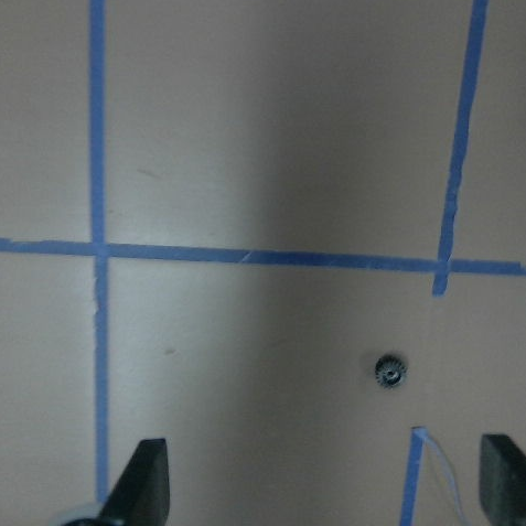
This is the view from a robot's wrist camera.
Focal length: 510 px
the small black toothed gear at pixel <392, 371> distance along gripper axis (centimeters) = 19.6
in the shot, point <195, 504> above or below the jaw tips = below
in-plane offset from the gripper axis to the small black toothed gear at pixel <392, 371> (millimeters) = 64 to the right, 40 down
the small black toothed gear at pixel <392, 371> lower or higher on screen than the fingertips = higher
